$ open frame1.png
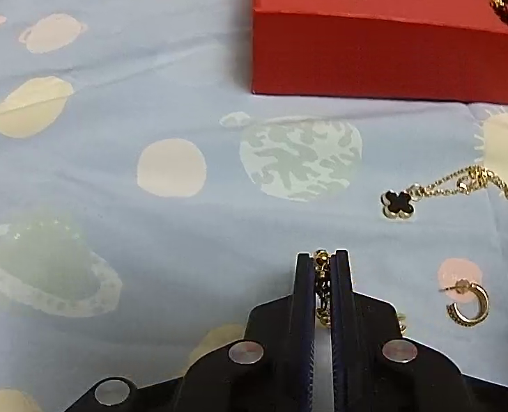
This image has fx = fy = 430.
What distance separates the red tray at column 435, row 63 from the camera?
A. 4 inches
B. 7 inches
B. 7 inches
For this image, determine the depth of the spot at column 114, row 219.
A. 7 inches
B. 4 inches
A. 7 inches
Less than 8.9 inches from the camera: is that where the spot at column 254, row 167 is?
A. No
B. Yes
B. Yes
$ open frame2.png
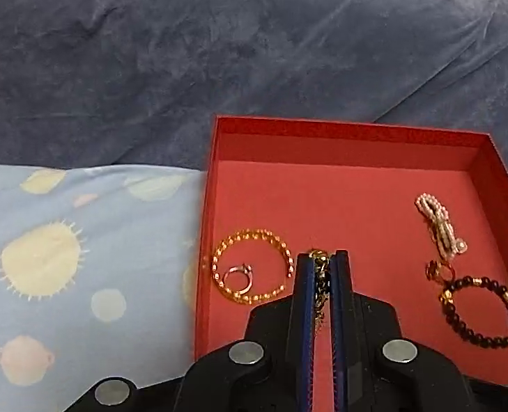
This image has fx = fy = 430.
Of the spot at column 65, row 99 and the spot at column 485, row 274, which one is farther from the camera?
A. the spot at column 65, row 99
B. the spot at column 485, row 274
A. the spot at column 65, row 99
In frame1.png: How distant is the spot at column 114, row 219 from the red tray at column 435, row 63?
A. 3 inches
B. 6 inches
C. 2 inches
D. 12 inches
B. 6 inches
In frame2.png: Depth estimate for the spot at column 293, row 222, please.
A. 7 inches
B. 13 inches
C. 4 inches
B. 13 inches
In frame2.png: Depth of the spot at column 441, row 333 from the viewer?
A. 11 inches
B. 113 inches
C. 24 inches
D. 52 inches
A. 11 inches
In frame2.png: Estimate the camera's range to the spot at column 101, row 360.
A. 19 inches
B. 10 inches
B. 10 inches
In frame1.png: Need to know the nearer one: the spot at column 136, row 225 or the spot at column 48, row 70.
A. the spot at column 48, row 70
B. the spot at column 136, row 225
B. the spot at column 136, row 225
